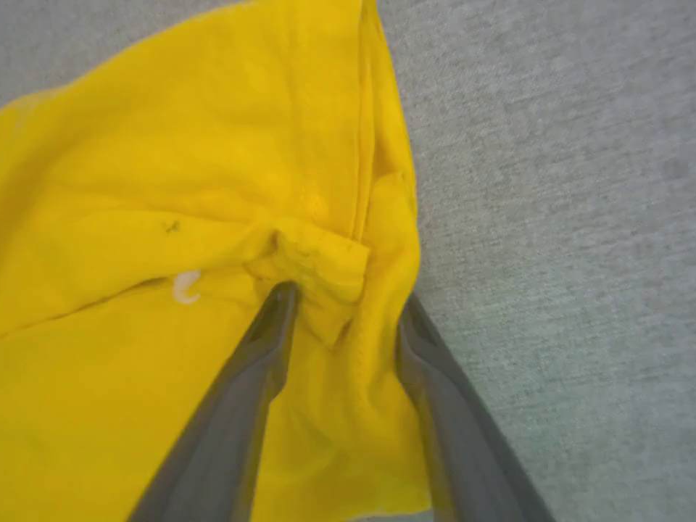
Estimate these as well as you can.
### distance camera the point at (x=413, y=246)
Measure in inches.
3.6 in.

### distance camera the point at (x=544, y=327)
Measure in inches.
3.5 in.

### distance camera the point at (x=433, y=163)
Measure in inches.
3.7 in.

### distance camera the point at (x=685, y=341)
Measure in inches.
3.4 in.

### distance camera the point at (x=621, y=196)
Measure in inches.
3.4 in.

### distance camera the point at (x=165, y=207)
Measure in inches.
4.2 in.

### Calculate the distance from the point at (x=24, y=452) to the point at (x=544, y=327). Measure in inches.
7.7 in.

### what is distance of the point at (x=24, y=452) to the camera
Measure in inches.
5.3 in.

